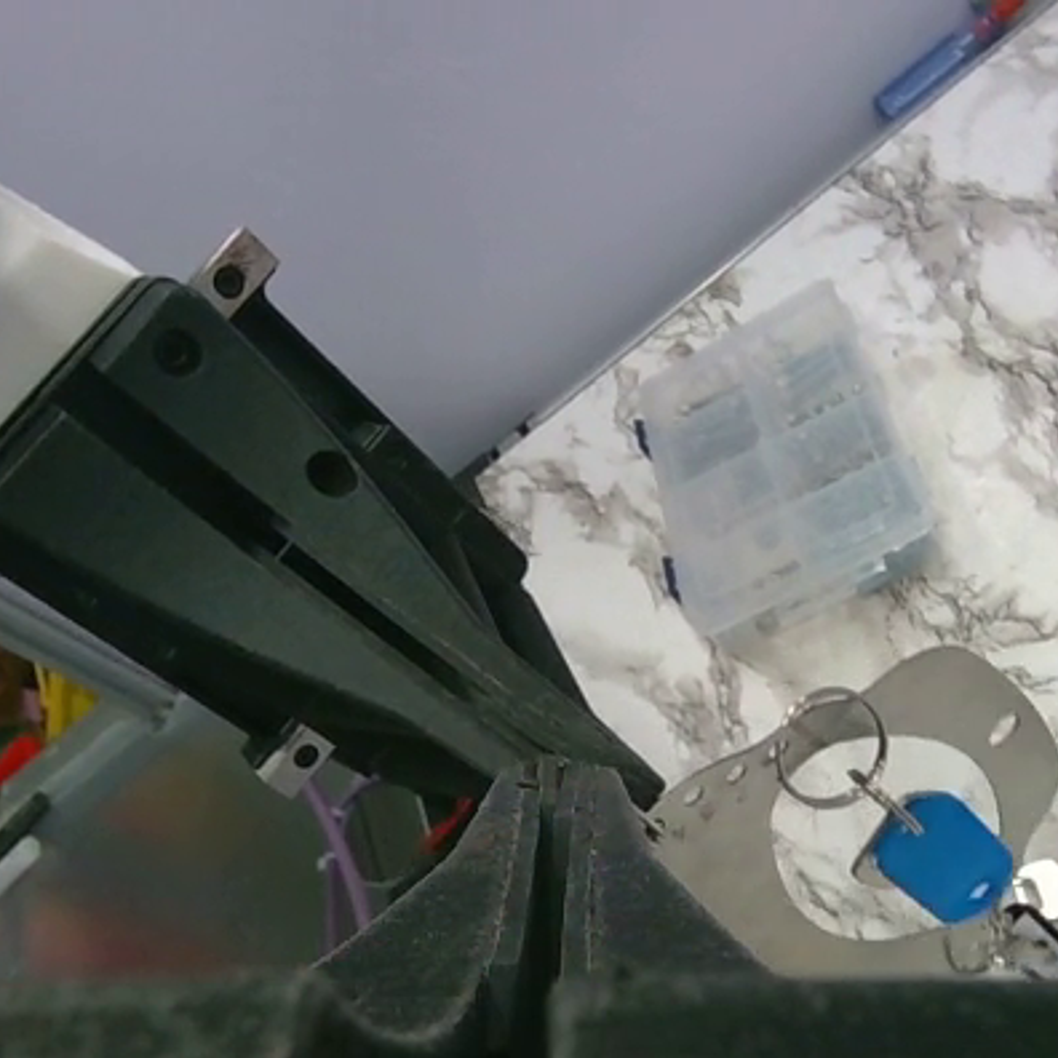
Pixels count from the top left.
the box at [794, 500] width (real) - 131 millimeters
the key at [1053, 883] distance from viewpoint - 429 millimeters
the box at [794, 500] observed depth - 552 millimeters
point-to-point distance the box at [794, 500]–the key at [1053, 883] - 230 millimeters
